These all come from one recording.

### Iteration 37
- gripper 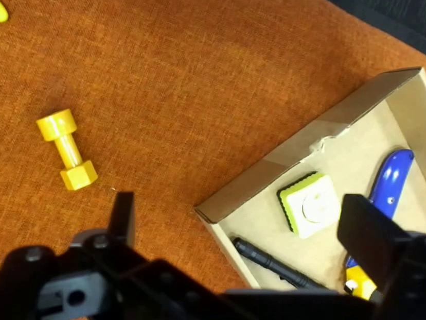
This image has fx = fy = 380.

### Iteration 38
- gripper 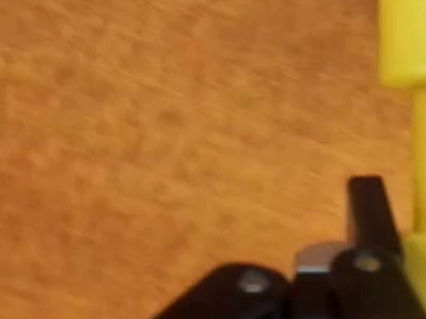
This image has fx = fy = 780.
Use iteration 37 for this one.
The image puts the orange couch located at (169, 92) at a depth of 14.0 inches.
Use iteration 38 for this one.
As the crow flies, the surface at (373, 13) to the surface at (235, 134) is 3.0 inches.
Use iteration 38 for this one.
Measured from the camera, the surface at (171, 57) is 12.4 inches away.
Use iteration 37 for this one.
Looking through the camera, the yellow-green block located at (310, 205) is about 15.4 inches away.
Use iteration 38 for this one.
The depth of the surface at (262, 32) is 12.2 inches.
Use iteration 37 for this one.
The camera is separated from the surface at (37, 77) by 12.5 inches.
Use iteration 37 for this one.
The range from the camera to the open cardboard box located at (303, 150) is 14.2 inches.
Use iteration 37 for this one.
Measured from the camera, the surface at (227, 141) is 15.0 inches away.
